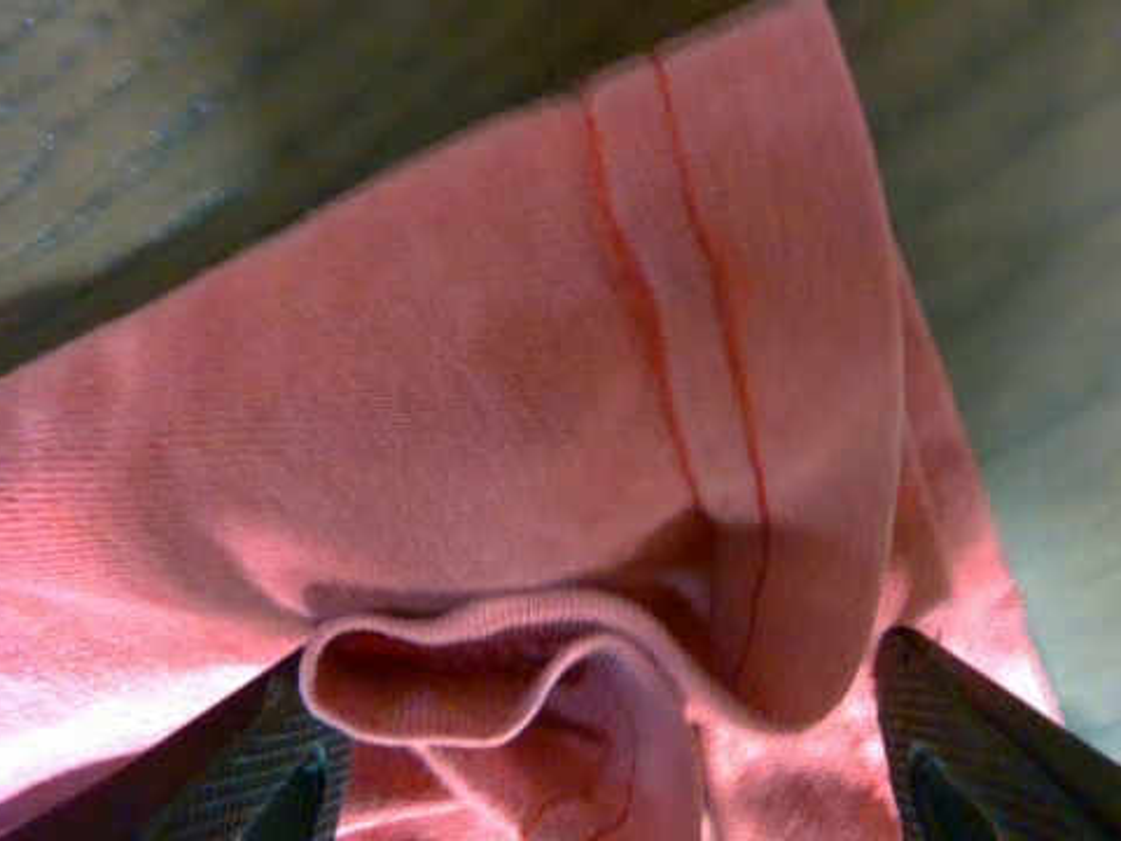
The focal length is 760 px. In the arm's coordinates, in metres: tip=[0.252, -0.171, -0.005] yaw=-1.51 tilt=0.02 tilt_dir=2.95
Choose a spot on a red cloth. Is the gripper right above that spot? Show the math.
Red cloth: at (519, 442)
Spot straight below the gripper: (608, 686)
Error right in the picture ≈ -0.009 m
Error up in the picture ≈ 0.035 m
Picture right, in the arm's axes = (cos(yaw), sin(yaw)) = (cos(-1.51), sin(-1.51)) = (0.061, -0.998)
Picture up, in the arm's axes = (-sin(yaw), cos(yaw)) = (0.998, 0.061)
Move = error right × picture right + error up × picture up = -0.009 × (0.061, -0.998) + 0.035 × (0.998, 0.061) = (0.034, 0.011) m
Target = tip + move = (0.252, -0.171) + (0.034, 0.011) = (0.286, -0.160) m
Distance to move = √(0.034² + 0.011²) = 0.036 m
Lined up (within 0.02 m)? 0.036 ≥ 0.02, so no
